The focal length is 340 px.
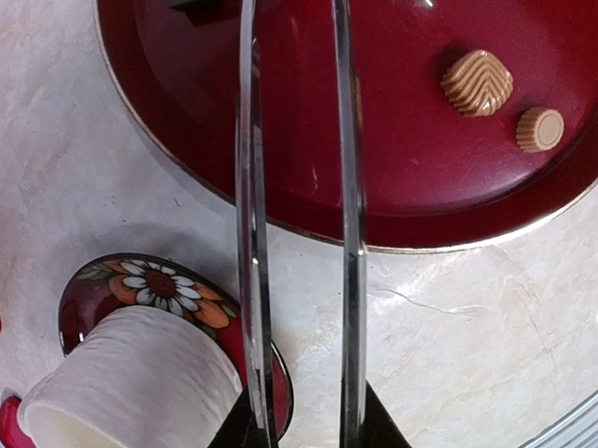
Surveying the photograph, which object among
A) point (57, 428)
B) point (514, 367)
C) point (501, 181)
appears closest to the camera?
point (57, 428)

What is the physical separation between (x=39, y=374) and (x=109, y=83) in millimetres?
257

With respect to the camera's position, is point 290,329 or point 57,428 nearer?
point 57,428

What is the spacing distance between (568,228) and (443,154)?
0.302ft

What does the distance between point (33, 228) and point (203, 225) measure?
13.5cm

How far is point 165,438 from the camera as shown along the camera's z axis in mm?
109

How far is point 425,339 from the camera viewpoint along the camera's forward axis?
0.174m

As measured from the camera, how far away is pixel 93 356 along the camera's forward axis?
0.128 metres

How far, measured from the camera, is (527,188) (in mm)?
142

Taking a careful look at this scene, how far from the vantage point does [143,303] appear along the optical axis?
0.178 m

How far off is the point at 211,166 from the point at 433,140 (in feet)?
0.332

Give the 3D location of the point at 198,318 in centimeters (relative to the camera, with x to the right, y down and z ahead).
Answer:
(-5.5, 5.1, 17.6)

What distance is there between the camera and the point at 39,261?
0.625 ft

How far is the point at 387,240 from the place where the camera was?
13.8 cm

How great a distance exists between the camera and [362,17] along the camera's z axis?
135 mm

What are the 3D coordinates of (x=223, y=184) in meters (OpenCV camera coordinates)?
(-0.032, -0.017, 0.140)

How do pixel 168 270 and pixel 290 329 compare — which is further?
pixel 290 329

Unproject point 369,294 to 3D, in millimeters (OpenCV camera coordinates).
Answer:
(36, 36, 170)

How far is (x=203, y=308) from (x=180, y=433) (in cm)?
6.9

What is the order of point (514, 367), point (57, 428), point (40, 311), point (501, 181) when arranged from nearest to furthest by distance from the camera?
point (57, 428), point (501, 181), point (514, 367), point (40, 311)

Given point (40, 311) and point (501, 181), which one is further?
point (40, 311)

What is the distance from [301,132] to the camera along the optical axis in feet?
0.495

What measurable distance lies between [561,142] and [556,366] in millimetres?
149
